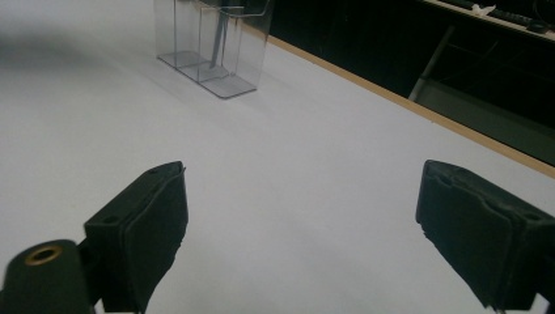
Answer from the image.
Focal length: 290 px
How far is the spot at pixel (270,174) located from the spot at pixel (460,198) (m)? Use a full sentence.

The spot at pixel (270,174) and the spot at pixel (460,198) are 0.163m apart.

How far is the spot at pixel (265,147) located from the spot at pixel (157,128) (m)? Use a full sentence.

The spot at pixel (265,147) and the spot at pixel (157,128) are 0.094m apart.

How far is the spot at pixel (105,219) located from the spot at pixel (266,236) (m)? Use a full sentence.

The spot at pixel (105,219) and the spot at pixel (266,236) are 0.130m apart.

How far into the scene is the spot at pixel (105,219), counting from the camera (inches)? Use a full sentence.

Along the camera's viewing axis, the spot at pixel (105,219) is 2.4in out.

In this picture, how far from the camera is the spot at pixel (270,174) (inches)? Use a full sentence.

From the viewpoint of this photo, the spot at pixel (270,174) is 9.0in away.

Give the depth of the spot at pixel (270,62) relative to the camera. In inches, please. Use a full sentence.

The distance between the lens and the spot at pixel (270,62) is 16.9in.

